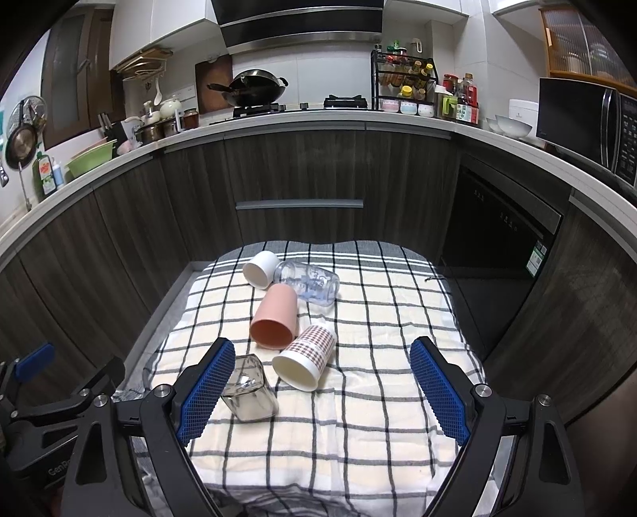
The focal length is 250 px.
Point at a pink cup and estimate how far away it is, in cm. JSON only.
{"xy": [273, 313], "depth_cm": 38.0}
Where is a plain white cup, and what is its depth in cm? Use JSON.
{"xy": [259, 270], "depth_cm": 49.9}
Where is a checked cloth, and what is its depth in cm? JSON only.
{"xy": [359, 446], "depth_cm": 26.8}
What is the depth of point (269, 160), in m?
0.96
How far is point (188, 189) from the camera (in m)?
1.05
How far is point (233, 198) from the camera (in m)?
1.08
